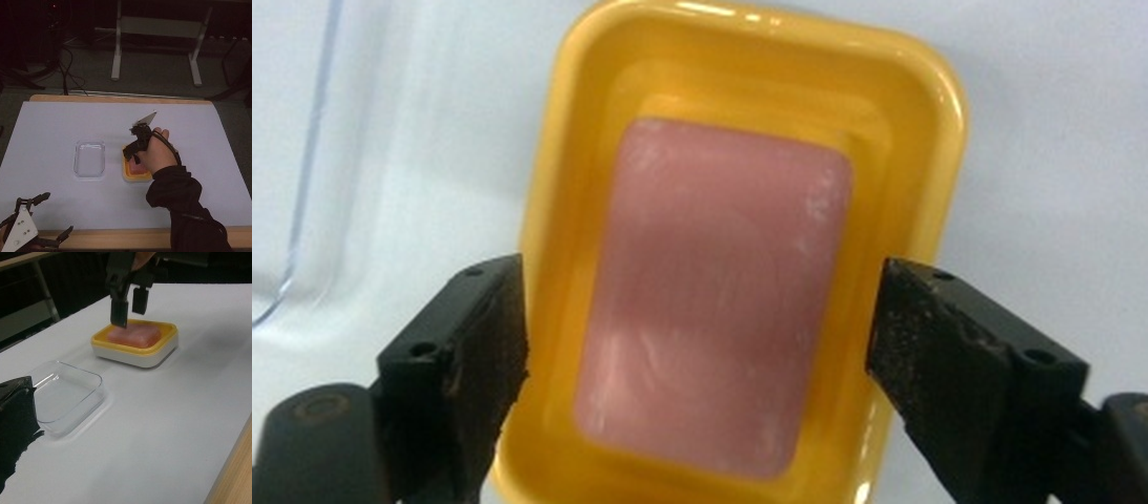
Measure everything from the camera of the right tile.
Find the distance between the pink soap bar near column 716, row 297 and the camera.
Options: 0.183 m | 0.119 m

0.119 m

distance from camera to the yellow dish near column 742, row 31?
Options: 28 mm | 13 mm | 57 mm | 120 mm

120 mm

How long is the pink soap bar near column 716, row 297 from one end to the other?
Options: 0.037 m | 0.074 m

0.074 m

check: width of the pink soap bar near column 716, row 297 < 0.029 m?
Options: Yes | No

No

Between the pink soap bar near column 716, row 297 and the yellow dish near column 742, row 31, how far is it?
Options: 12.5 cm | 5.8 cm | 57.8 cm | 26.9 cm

5.8 cm

